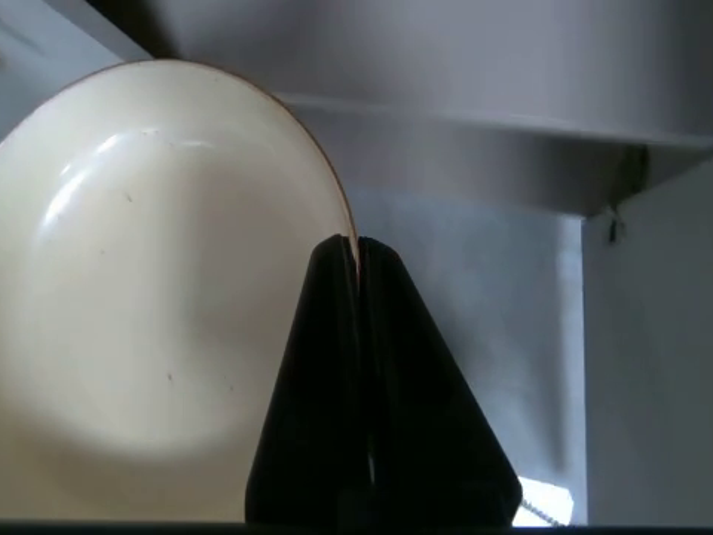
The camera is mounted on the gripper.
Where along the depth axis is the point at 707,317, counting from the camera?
Relative to the camera, the point at 707,317 sits at a depth of 0.308 m.
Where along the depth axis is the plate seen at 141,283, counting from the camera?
Relative to the camera, the plate seen at 141,283 sits at a depth of 0.167 m.
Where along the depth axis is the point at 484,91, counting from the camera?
Relative to the camera, the point at 484,91 sits at a depth of 0.359 m.
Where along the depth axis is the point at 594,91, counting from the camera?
Relative to the camera, the point at 594,91 sits at a depth of 0.344 m.
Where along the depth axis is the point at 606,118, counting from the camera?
Relative to the camera, the point at 606,118 sits at a depth of 0.341 m.
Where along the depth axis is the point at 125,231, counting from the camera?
Relative to the camera, the point at 125,231 sits at a depth of 0.168 m.
